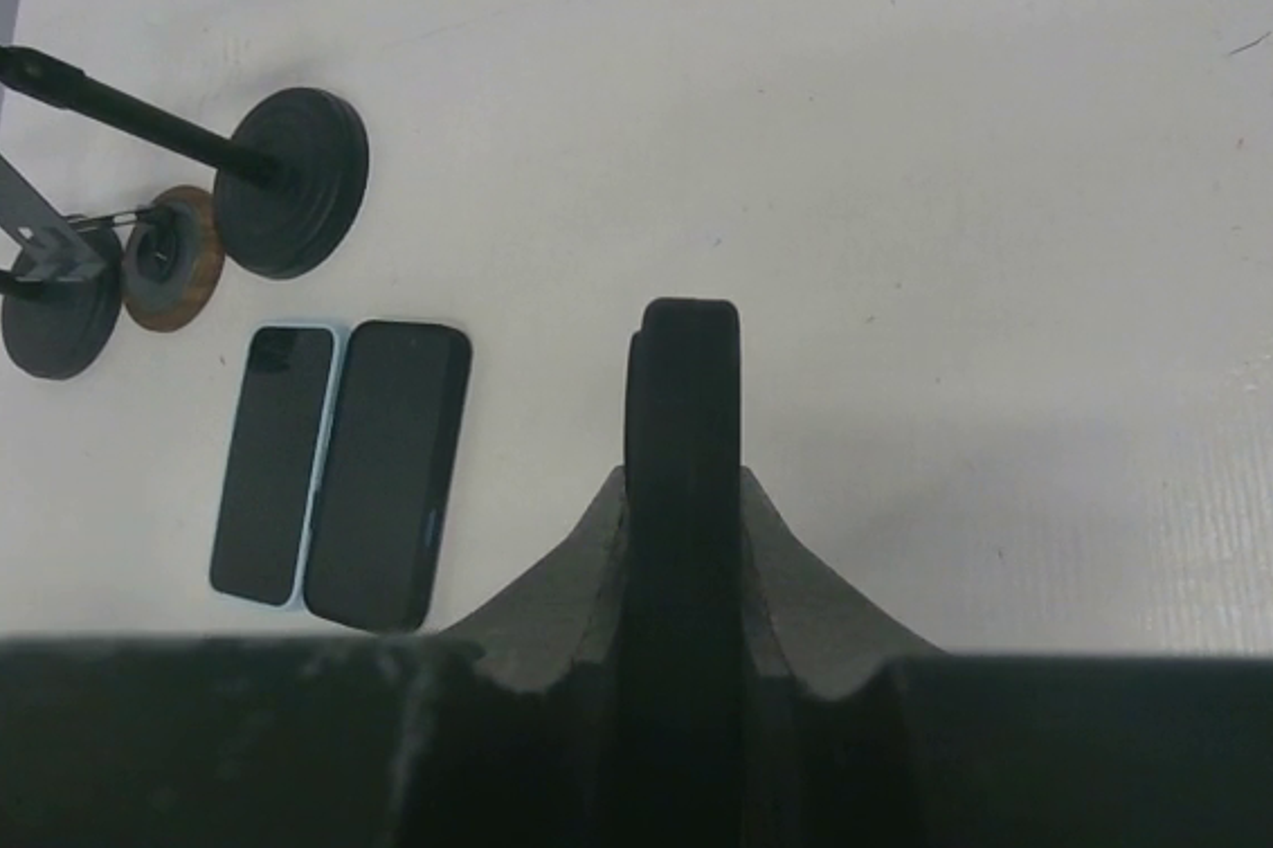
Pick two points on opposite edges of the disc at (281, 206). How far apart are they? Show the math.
Real size: about 10.8 cm
Endpoints: (256, 273), (326, 93)
Size in pixels = sqrt((326 - 256)^2 + (273 - 93)^2) = 193 px
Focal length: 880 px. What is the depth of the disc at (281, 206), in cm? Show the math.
Distance = focal length * real size / size in pixels = 880 * 10.8 / 193 = 49.2 cm
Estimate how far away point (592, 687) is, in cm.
6.7
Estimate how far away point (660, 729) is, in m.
0.10
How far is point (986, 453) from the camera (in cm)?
31.6
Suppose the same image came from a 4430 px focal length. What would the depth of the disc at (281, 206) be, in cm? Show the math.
Distance = focal length * real size / size in pixels = 4430 * 10.8 / 193 = 247.9 cm
